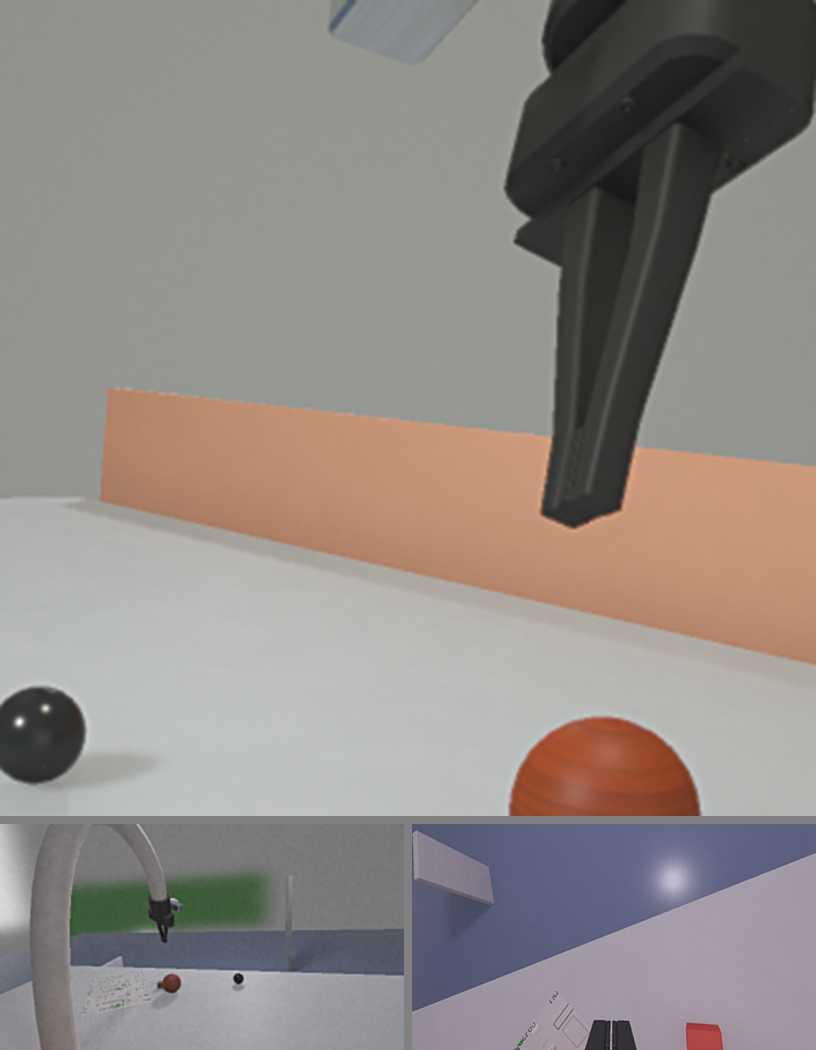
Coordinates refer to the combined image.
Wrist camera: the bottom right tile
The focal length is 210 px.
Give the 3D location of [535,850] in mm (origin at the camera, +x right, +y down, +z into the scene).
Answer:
(-520, -579, 1385)

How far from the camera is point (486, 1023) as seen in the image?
35.4 cm

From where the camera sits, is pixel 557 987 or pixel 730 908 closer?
pixel 730 908

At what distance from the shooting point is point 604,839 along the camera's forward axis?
120.7cm

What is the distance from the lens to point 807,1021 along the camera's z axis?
0.681 ft

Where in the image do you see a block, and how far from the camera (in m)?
(703, 1036), 0.208 m

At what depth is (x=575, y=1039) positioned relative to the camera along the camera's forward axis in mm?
292

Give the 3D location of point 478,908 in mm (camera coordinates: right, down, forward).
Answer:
(-984, -208, 1501)

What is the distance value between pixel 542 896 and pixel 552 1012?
112.0 centimetres

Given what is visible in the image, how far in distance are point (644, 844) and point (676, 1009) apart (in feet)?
3.44

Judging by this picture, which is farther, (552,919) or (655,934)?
(552,919)

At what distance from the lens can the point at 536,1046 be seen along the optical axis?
312mm

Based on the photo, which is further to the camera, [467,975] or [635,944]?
[467,975]

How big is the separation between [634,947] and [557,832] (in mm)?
1330

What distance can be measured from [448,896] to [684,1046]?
2032 millimetres

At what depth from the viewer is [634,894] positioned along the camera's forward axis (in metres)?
1.09

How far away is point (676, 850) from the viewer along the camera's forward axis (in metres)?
1.04

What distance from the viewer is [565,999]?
0.31 meters
